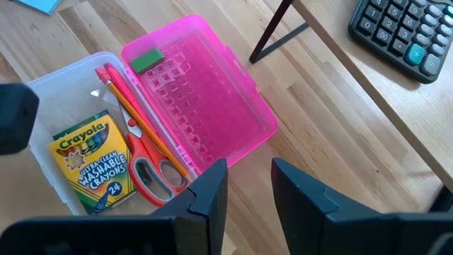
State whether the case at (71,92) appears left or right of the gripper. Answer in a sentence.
To bring the tool in line with the case at (71,92), nudge it left.
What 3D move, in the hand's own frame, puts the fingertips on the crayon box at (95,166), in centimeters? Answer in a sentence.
Measured from the fingertips in the gripper's frame, the crayon box at (95,166) lies 16.7 centimeters to the left, 7.9 centimeters down and 13.5 centimeters forward.
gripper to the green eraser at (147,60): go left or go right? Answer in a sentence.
With respect to the fingers, the green eraser at (147,60) is located on the left.
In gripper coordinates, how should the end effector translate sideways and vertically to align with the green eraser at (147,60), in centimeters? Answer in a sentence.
In gripper coordinates, pointing the fingers straight at the green eraser at (147,60) calls for a shift of 13.3 centimeters to the left and 3.0 centimeters up.
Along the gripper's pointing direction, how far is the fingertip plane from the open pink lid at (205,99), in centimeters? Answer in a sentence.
Depth-wise, along the approach, the open pink lid at (205,99) lies in front of the fingers by 24.6 centimeters.
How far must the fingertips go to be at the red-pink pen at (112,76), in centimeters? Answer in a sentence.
The Euclidean distance from the gripper fingertips to the red-pink pen at (112,76) is 27.4 centimeters.
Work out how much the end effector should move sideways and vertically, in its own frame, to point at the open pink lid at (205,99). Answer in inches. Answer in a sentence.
The sideways and vertical offset from the gripper's axis to the open pink lid at (205,99) is 1.9 inches to the left and 1.0 inches down.
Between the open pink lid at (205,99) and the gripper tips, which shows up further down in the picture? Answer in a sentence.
In the picture, the gripper tips appear further down.
